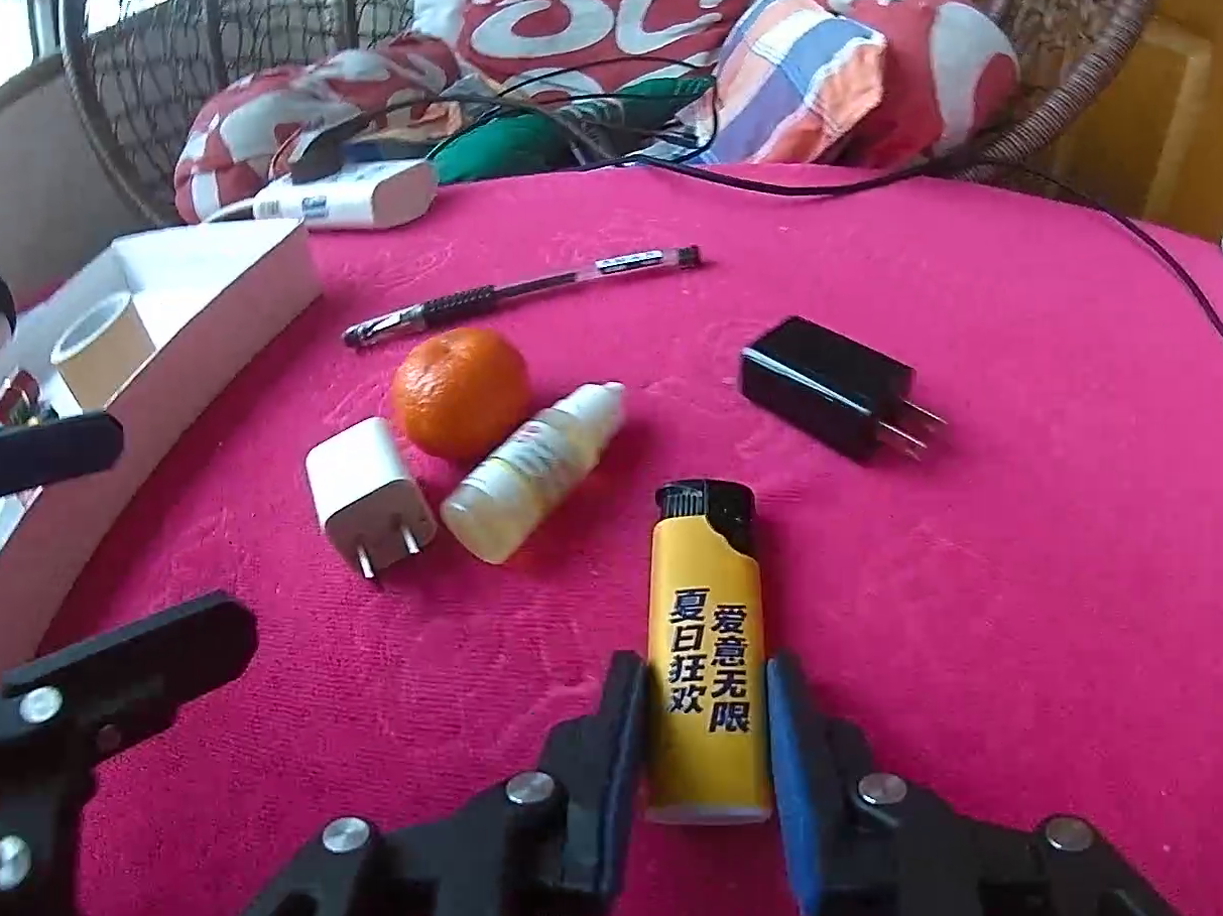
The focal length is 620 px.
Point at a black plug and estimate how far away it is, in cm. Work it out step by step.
Position in the image: (821, 380)
Edges: (753, 343), (924, 436)
Apparent size = sqrt((924 - 753)^2 + (436 - 343)^2) = 195 px
True size ≈ 5.5 cm
Depth = focal length * true size / apparent size = 620 * 5.5 / 195 = 17.5 cm
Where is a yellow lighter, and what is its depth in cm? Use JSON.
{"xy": [709, 716], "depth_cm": 11.0}
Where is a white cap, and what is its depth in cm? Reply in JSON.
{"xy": [597, 403], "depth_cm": 15.8}
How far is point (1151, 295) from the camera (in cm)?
23.9
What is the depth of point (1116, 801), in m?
0.105
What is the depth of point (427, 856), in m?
0.068
